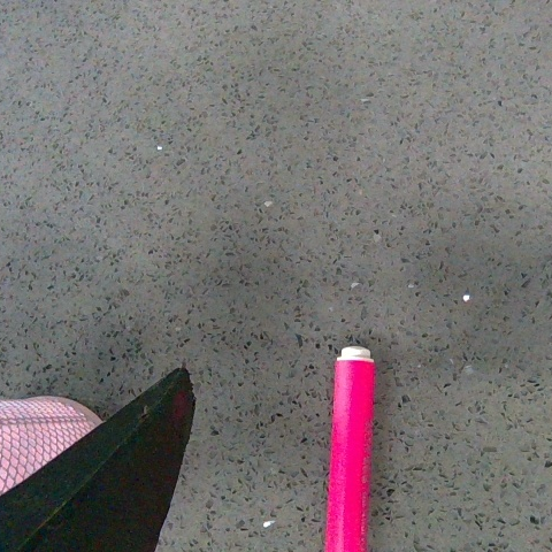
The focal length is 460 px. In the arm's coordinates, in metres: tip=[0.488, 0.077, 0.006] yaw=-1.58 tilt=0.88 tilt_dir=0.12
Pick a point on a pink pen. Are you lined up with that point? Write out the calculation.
Pink pen: at (349, 512)
Going straight down, the gripper lands at: (387, 412)
Gap right in the image ≈ -0.014 m
Gap up in the image ≈ -0.035 m
Image right, in the arm's axes = (cos(yaw), sin(yaw)) = (cos(-1.58), sin(-1.58)) = (-0.009, -1.000)
Image up, in the arm's axes = (-sin(yaw), cos(yaw)) = (1.000, -0.009)
Move = gap right · image right + gap up · image up = -0.014 · (-0.009, -1.000) + (-0.035) · (1.000, -0.009) = (-0.035, 0.014) m
Target = tip + move = (0.488, 0.077) + (-0.035, 0.014) = (0.453, 0.091) m
Length of the move = √((-0.035)² + 0.014²) = 0.038 m
Lined up (within 0.02 m)? 0.038 ≥ 0.02, so no
